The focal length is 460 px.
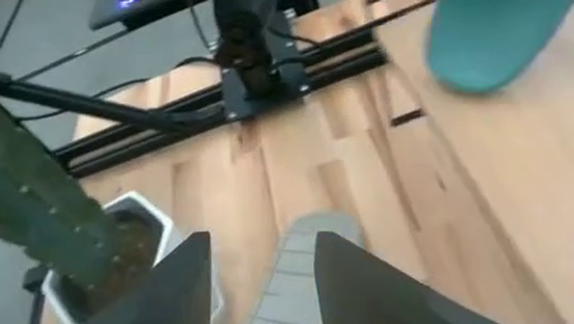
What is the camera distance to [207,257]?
92 millimetres

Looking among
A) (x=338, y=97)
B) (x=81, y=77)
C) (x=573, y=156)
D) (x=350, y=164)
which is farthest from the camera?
(x=81, y=77)

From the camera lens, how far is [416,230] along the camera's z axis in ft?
1.604

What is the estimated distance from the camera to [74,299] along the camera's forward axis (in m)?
0.395

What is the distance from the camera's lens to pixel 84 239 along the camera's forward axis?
34.3 cm

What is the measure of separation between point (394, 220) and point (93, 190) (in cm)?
45.4

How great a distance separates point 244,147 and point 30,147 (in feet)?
1.166

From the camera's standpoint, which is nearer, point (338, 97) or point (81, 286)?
point (81, 286)

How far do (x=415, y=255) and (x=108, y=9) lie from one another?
775 mm

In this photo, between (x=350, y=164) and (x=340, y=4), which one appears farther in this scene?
(x=340, y=4)

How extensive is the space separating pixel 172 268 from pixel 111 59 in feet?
9.500

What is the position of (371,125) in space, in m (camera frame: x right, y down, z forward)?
(0.104, -0.046, 0.594)

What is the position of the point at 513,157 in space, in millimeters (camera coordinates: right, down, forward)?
(170, -3, 370)

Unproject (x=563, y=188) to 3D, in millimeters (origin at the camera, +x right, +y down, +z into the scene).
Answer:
(193, 19, 347)

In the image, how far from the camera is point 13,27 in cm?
358.7

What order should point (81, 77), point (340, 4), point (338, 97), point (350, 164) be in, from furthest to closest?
point (81, 77) → point (340, 4) → point (338, 97) → point (350, 164)

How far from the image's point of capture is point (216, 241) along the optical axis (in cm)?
55.2

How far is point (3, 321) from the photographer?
1.633 meters

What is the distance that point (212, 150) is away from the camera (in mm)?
652

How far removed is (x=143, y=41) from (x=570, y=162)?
2.696 meters

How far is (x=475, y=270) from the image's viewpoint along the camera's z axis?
448mm

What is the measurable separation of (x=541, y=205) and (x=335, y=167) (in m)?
0.258

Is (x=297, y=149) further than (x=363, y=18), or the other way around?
(x=363, y=18)
